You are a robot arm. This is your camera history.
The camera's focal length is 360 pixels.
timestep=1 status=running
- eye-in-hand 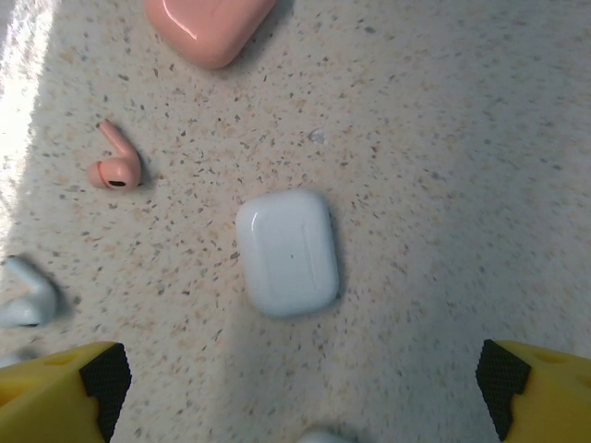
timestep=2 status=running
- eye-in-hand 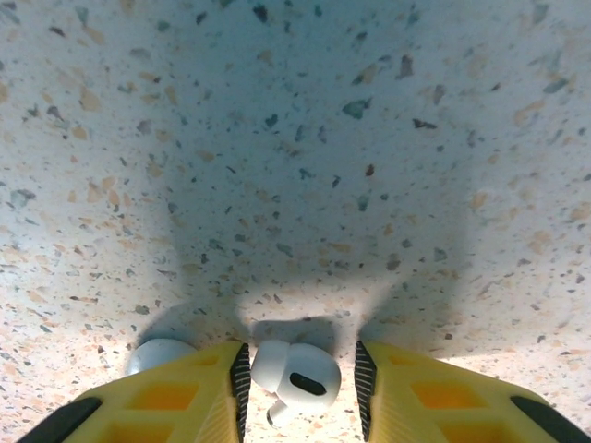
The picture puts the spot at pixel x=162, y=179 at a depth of 0.071 metres.
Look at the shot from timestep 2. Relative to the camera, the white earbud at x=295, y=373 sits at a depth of 0.083 metres.
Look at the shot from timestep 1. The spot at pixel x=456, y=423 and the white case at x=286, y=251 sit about 0.154 metres from each other.
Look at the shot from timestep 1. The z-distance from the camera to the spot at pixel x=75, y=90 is 0.160 metres.
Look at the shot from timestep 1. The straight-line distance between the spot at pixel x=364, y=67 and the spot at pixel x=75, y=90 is 0.139 metres.
